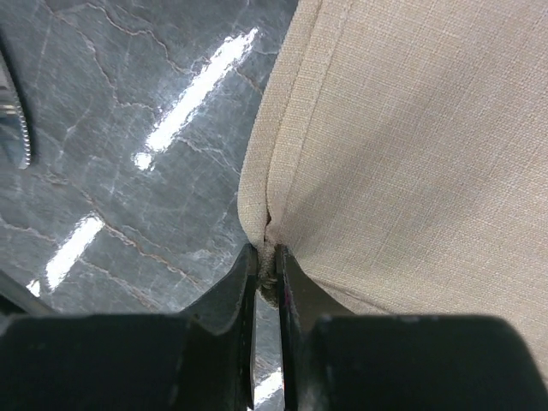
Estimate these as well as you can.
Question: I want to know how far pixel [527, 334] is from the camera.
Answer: 153 mm

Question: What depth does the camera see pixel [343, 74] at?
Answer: 125 mm

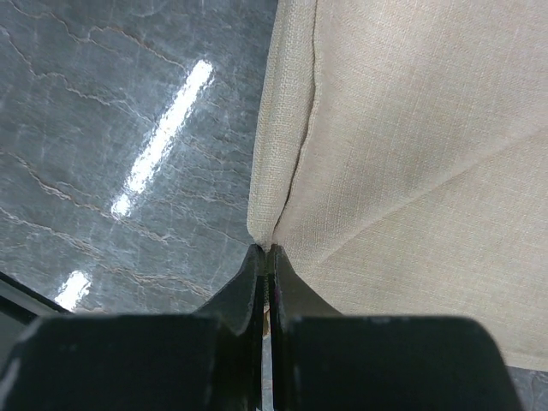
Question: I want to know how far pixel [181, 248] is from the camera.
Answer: 195 mm

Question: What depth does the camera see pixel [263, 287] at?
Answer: 100 mm

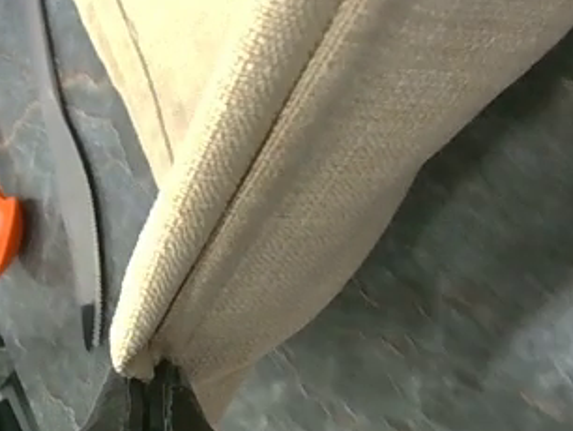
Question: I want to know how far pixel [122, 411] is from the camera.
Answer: 111 mm

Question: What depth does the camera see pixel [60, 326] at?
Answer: 295 mm

